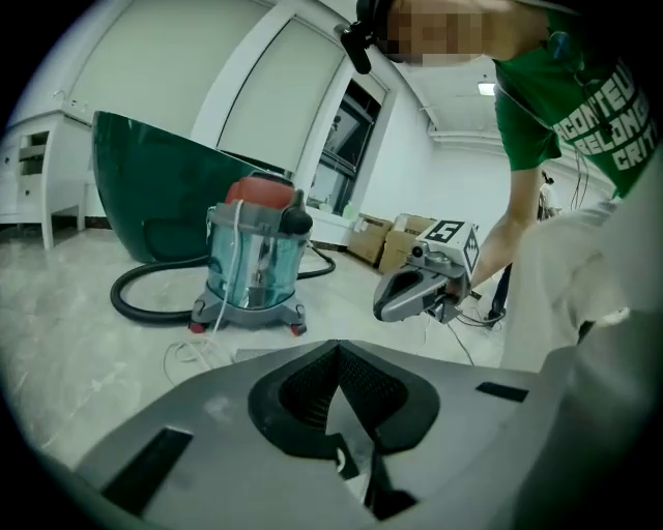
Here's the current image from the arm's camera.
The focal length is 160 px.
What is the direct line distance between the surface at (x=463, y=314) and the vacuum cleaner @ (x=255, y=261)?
1520 mm
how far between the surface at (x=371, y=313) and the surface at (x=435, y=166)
3089 mm
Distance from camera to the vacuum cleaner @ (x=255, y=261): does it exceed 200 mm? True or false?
true
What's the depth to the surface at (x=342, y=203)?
2019 mm
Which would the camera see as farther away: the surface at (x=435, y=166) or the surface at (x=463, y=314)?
the surface at (x=435, y=166)
